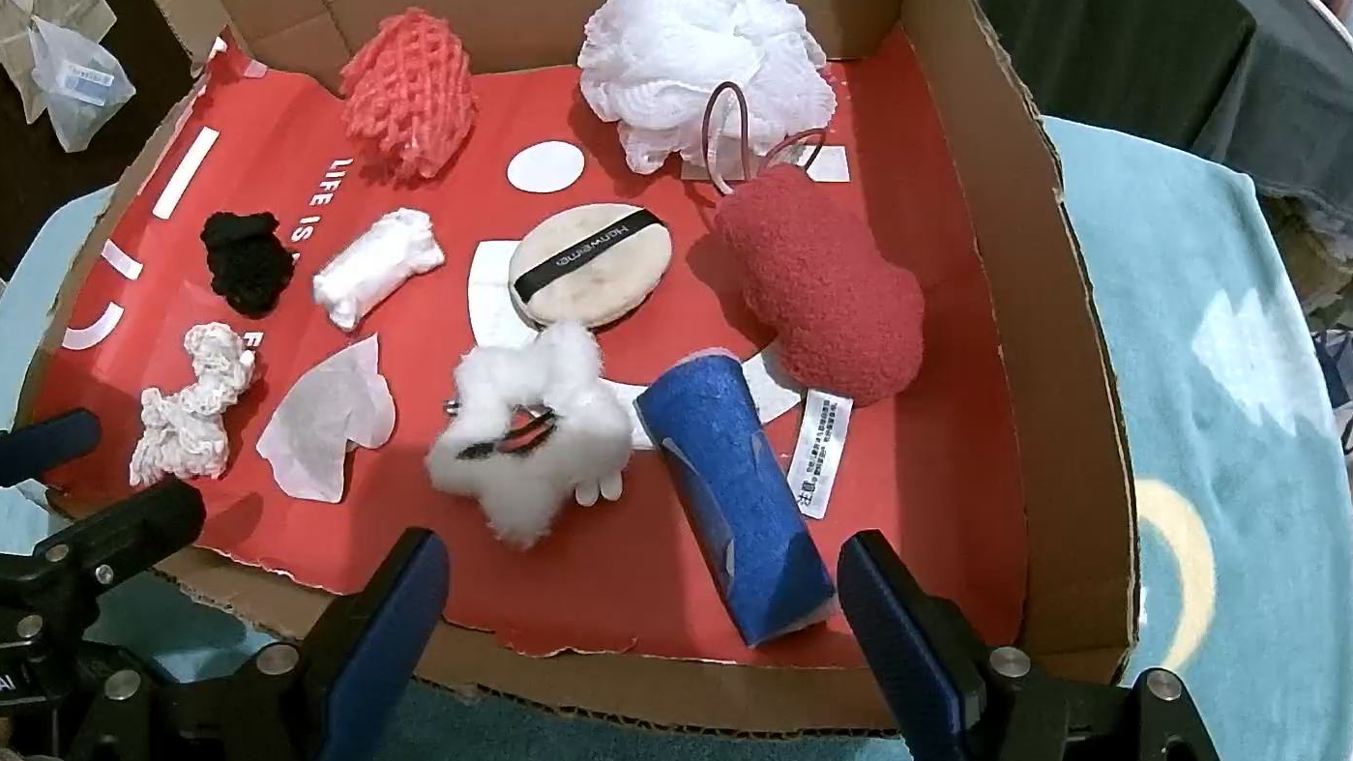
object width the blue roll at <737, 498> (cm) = 3
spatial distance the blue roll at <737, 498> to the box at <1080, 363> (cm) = 9
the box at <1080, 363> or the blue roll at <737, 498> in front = box
